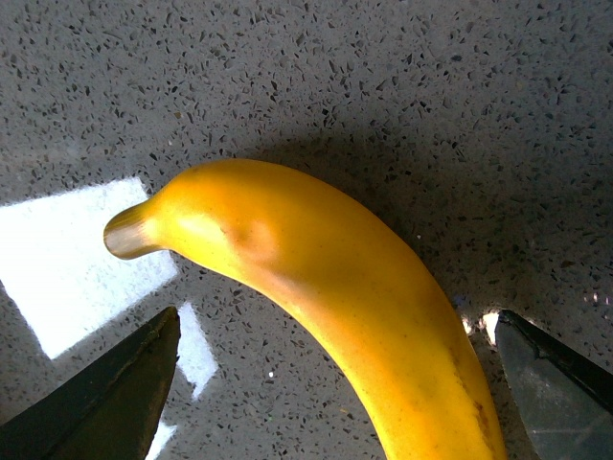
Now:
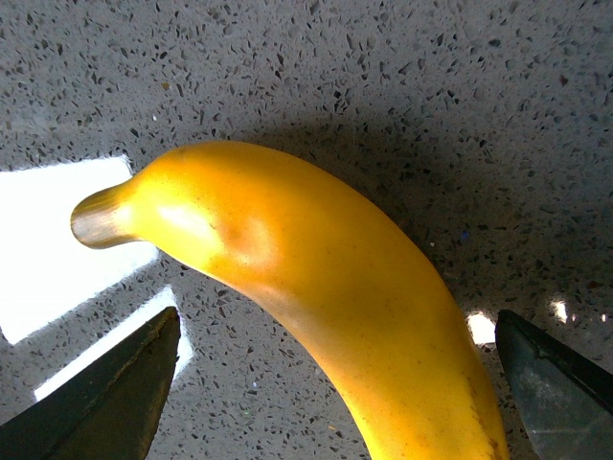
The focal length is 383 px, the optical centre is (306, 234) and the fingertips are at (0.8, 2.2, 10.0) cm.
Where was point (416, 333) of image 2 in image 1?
[400, 311]
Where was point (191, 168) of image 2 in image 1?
[203, 184]
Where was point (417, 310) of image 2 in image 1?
[400, 290]
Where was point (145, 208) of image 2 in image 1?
[166, 220]
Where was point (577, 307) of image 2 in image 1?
[553, 285]
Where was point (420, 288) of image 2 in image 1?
[402, 274]
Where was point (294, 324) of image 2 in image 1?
[297, 310]
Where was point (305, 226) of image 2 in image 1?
[300, 226]
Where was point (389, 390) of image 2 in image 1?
[382, 362]
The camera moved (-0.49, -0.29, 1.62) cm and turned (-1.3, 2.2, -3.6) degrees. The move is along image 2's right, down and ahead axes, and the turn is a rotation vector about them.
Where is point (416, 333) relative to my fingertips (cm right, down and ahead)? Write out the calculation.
Match in image 1: (400, 311)
Lens distortion: small
With the camera's turn undone = (400, 311) rotated by (1.3, -2.2, 3.6) degrees = (380, 307)
Parallax in x = 380 - 416 = -36 px
Pixels from centre = 380 - 306 = 74 px
Depth = (focal length * move right - pixels from centre * move ahead) / parallax = (383 * (-0.49) - 74 * 1.62) / (-36) = (-187.67 - 119.88) / (-36) = -307.55 / (-36) = 8.5 cm
Right of the camera = (x - centre x) * depth / focal length = (416 - 306) * 8.5 / 383 = 2.4 cm
Down from the camera = (y - centre y) * depth / focal length = (333 - 234) * 8.5 / 383 = 2.2 cm
Offset = (right, down, depth) - fingertips = (2.4, 2.2, 8.5) - (0.8, 2.2, 10.0) = (1.6, 0.0, -1.5) cm
Between the fingers? yes
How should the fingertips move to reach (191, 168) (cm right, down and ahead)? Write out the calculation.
Match in image 1: (203, 184)
Lens distortion: small
With the camera's turn undone = (203, 184) rotated by (1.3, -2.2, 3.6) degrees = (190, 168)
Parallax in x = 190 - 191 = -1 px, too small to triangulate
Estimated depth ≈ 8.9 cm
Right of the camera = (x - centre x) * depth / focal length = (191 - 306) * 8.9 / 383 = -2.7 cm
Down from the camera = (y - centre y) * depth / focal length = (168 - 234) * 8.9 / 383 = -1.5 cm
Offset = (right, down, depth) - fingertips = (-2.7, -1.5, 8.9) - (0.8, 2.2, 10.0) = (-3.5, -3.7, -1.1) cm
Between the fingers? no
